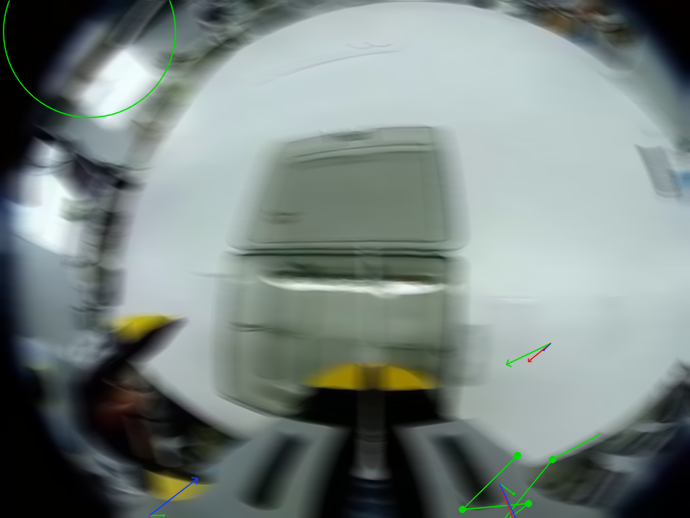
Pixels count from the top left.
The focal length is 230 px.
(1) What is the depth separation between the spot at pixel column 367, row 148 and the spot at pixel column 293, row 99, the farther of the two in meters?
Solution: 0.071 meters
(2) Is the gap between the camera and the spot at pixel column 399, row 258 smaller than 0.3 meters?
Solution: Yep
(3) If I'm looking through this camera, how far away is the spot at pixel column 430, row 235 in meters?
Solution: 0.166 meters
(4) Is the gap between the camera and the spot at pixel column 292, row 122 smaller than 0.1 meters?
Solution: Nope
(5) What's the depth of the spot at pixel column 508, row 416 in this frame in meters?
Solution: 0.128 meters
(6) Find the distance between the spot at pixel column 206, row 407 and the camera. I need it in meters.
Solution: 0.182 meters
